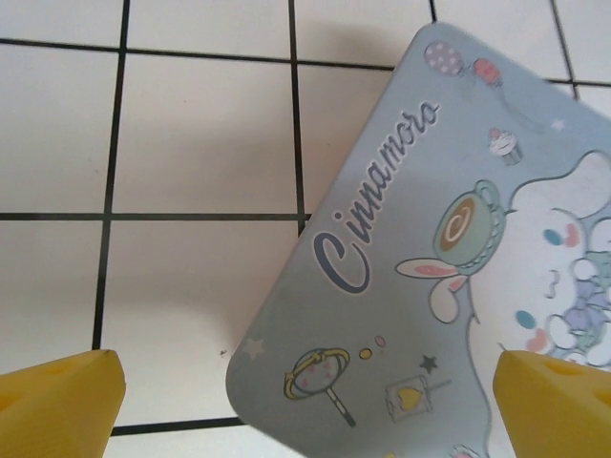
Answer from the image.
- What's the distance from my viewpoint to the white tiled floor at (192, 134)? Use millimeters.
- I'd estimate 209 mm.
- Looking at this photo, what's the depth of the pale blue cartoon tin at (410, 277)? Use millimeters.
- 128 mm.
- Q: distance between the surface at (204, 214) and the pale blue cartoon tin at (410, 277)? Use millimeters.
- 116 mm or so.
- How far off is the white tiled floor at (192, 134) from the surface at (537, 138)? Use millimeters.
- The distance is about 168 mm.
